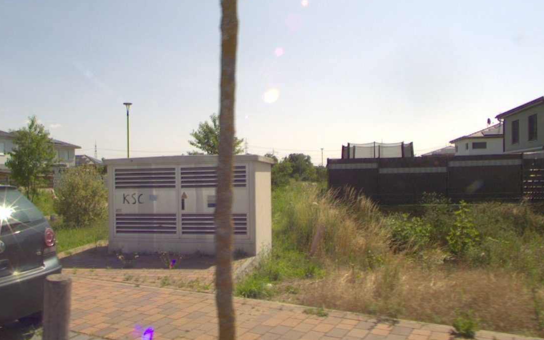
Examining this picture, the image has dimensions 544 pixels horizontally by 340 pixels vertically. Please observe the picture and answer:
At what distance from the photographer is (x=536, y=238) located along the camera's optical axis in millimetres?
14162

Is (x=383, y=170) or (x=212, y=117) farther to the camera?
(x=212, y=117)

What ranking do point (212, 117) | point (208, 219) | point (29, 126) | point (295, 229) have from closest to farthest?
1. point (208, 219)
2. point (295, 229)
3. point (29, 126)
4. point (212, 117)

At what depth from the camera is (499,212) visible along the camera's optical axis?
58.0 feet

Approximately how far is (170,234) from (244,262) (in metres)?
1.58

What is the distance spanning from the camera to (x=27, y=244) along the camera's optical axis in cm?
421

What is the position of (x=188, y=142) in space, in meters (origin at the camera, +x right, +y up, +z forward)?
(-4.76, 1.47, 27.28)

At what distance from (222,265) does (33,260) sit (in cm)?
393

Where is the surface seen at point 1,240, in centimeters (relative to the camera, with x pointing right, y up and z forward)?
(-228, -57, 389)

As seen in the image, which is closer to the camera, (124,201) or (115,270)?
(115,270)

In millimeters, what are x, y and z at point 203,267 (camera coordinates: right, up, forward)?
(-1075, -1465, 7572)

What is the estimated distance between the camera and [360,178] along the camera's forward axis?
20.5 m

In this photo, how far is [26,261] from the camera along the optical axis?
13.2 feet

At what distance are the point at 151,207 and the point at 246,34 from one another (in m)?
6.76

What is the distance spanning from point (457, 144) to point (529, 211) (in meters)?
60.4

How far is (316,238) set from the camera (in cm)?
1082

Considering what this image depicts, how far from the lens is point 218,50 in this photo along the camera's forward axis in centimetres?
242

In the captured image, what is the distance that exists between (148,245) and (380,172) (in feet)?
43.9

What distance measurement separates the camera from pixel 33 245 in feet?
13.7

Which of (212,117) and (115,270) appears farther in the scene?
(212,117)

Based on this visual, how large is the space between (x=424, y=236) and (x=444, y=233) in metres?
3.46

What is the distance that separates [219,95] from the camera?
2.45 m

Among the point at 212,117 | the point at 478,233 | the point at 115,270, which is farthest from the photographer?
the point at 212,117
